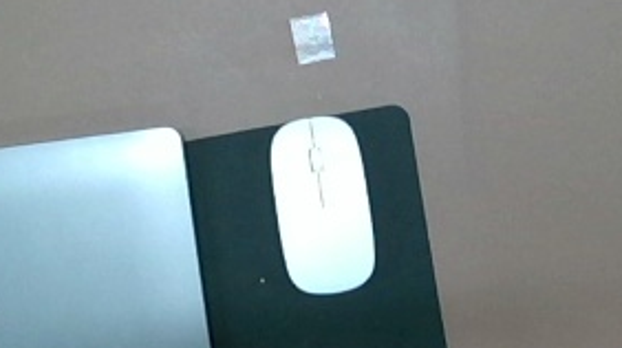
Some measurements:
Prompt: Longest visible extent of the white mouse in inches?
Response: 4.5 in

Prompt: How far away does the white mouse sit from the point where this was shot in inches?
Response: 21.6 in

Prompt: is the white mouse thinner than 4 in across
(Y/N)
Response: Y

